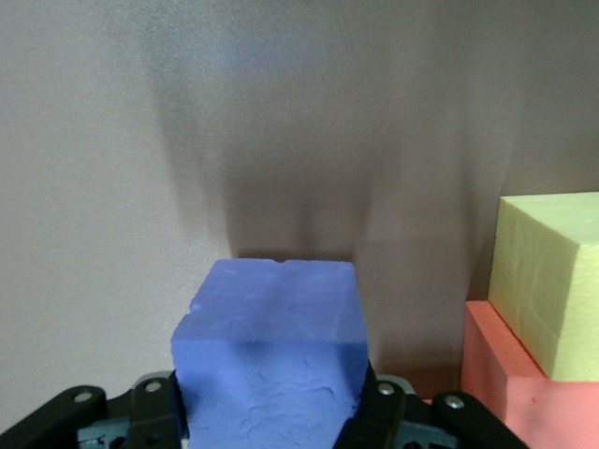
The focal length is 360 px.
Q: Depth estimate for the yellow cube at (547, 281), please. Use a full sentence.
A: The yellow cube at (547, 281) lies at roughly 14.4 centimetres from the camera.
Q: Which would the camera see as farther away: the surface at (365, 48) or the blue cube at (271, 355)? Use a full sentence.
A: Seen from the camera, of the surface at (365, 48) and the blue cube at (271, 355) the further one is the surface at (365, 48).
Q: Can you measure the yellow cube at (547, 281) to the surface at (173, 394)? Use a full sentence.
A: The vector from the yellow cube at (547, 281) to the surface at (173, 394) has a length of 14.5 centimetres.
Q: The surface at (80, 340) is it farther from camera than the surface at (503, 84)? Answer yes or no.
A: yes
